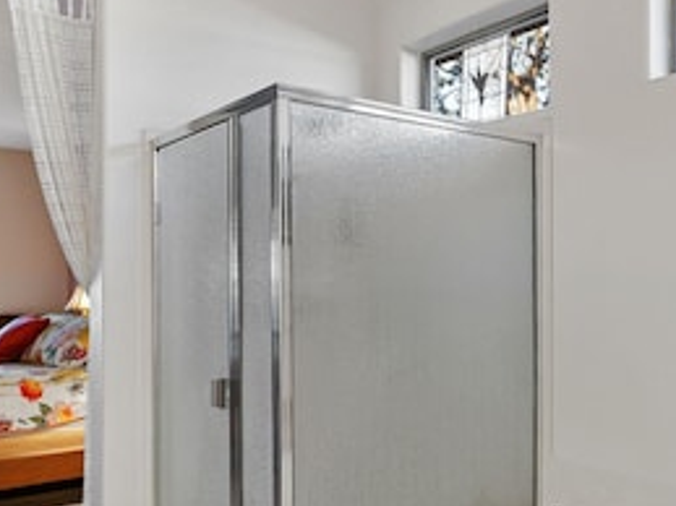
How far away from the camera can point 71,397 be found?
14.8 feet

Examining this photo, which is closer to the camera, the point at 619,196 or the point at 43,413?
the point at 619,196

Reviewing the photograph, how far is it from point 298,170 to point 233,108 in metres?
0.34

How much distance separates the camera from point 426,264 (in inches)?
92.6

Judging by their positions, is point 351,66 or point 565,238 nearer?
point 565,238

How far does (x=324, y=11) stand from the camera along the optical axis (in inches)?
129

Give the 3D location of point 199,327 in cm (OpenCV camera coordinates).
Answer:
(-41, 24, 253)

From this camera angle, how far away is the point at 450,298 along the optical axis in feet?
7.84

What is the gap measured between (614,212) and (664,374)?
1.66 feet

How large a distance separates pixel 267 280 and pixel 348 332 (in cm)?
27

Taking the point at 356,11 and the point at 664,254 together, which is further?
the point at 356,11

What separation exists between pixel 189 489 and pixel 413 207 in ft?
3.82

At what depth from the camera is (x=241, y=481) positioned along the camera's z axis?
2.28m

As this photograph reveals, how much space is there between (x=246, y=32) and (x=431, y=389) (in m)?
1.58

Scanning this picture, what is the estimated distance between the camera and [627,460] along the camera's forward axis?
222cm

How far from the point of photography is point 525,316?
2.52 metres

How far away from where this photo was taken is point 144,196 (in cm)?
283

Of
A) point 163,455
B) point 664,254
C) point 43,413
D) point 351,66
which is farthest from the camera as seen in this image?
point 43,413

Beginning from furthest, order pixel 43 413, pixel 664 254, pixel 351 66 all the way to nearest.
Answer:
1. pixel 43 413
2. pixel 351 66
3. pixel 664 254

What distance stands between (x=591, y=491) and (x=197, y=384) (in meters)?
1.28

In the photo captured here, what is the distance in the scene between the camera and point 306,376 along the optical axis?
2.13 metres

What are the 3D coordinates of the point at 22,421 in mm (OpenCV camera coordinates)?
(-1596, 878, 4323)

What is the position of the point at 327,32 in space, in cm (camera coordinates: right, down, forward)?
(-2, -91, 329)
